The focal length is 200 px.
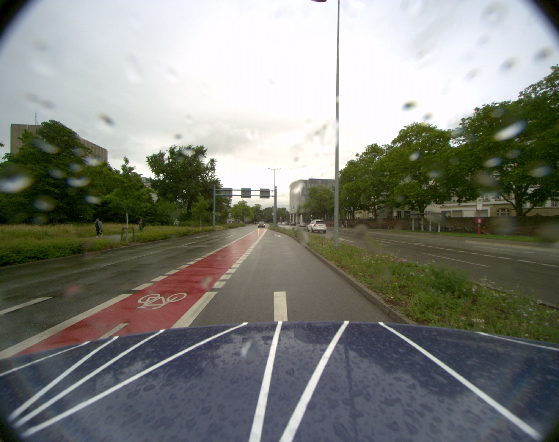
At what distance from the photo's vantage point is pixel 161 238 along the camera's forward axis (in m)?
16.6

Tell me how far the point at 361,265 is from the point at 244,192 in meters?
30.7

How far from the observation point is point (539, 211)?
3947cm

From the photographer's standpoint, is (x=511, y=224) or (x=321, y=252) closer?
(x=321, y=252)

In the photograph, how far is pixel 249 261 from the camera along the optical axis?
833 cm

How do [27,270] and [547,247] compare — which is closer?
[27,270]

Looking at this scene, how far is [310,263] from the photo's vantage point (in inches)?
309

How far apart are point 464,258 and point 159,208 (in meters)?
37.5

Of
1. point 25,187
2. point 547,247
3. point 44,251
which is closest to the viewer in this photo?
point 44,251

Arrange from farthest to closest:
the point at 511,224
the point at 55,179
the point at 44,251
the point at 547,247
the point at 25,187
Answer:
the point at 511,224, the point at 55,179, the point at 25,187, the point at 547,247, the point at 44,251

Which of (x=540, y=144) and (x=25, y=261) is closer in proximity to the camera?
(x=25, y=261)

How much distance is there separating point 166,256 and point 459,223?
36857 millimetres

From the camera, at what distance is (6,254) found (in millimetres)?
7126

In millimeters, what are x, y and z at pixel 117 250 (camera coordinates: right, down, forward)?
(-9695, 1638, 11643)

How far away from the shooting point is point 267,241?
1602 cm

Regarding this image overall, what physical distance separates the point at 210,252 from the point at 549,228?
34941mm

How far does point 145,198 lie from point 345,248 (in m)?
14.7

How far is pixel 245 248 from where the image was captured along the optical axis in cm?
1234

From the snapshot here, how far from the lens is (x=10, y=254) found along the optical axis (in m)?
7.22

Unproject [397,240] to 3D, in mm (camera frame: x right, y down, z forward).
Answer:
(11148, 1691, 18659)

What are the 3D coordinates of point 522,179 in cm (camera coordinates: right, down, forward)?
(2333, -417, 1893)

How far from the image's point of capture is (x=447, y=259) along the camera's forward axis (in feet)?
29.1

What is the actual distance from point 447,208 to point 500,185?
118 feet
